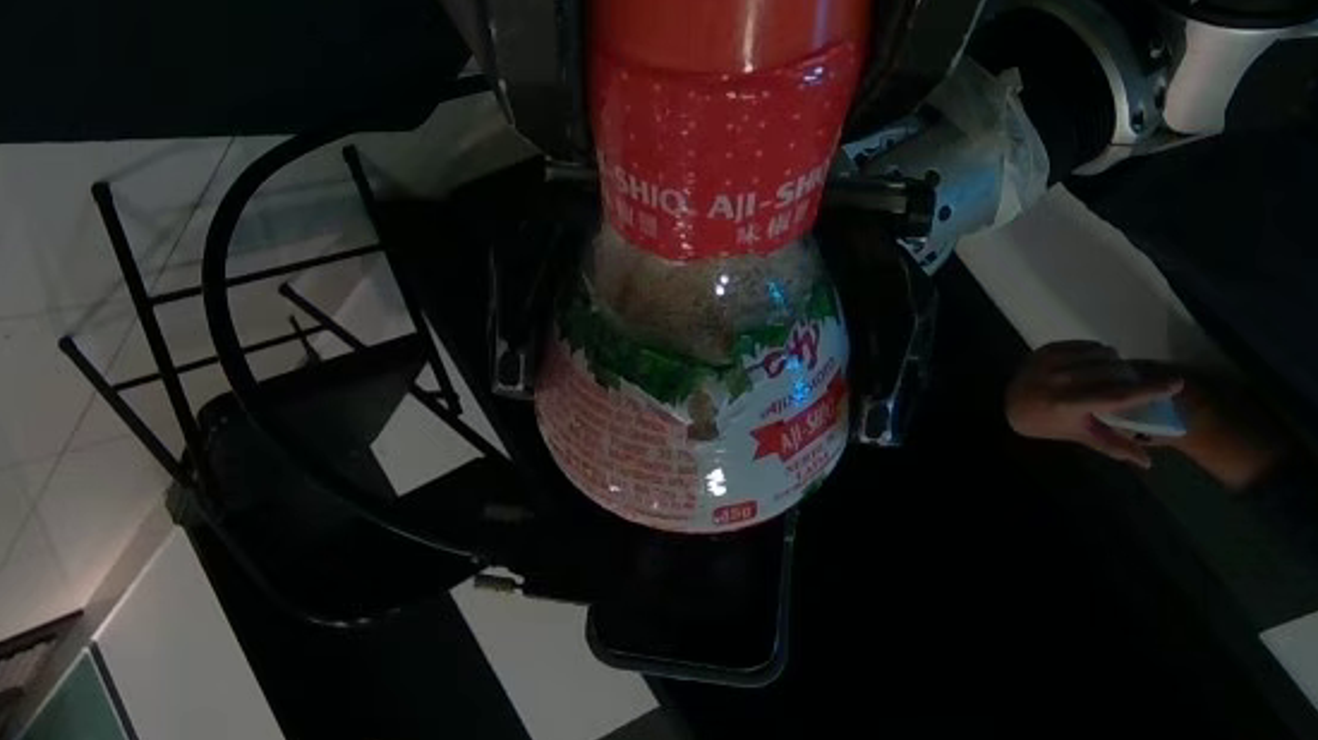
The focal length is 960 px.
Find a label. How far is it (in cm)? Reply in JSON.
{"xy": [715, 161], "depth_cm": 7.9}
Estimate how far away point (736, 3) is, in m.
0.068
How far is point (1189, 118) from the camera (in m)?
0.320
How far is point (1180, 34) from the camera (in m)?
0.304
